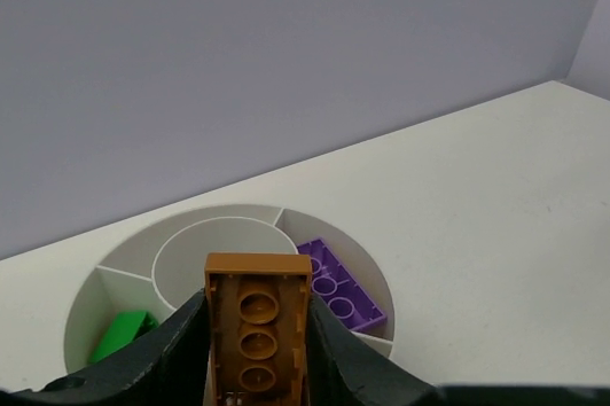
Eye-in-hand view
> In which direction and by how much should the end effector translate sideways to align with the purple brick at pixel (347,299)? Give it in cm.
Estimate: 4.1 centimetres right.
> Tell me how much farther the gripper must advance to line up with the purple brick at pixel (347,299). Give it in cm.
Close to 4.0 centimetres.
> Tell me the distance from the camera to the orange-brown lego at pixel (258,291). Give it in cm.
Estimated at 13.4 centimetres.
